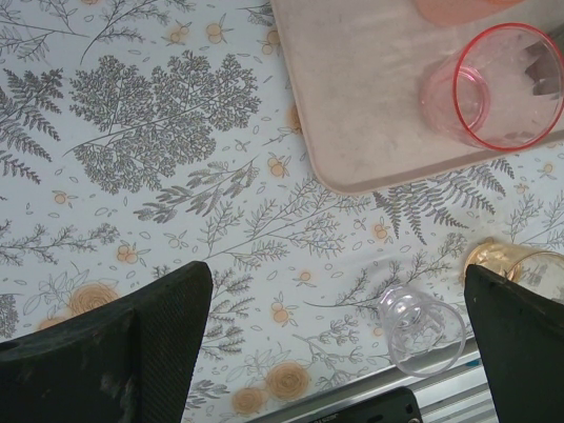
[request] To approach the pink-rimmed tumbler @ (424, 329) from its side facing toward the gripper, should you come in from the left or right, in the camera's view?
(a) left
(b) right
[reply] a
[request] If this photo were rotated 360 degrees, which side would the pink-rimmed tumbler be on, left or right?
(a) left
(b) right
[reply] b
